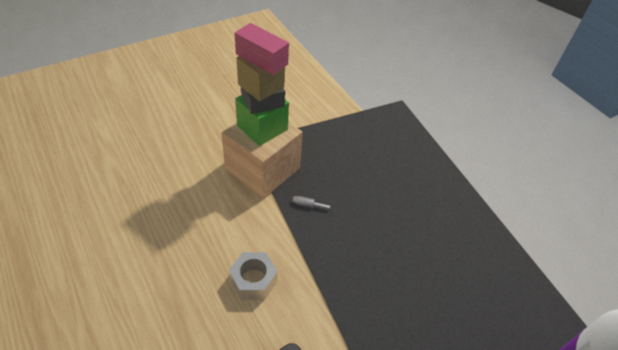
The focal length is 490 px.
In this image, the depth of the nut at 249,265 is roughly forty-six centimetres.
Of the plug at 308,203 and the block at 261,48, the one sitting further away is the plug.
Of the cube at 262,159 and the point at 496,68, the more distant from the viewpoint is the point at 496,68.
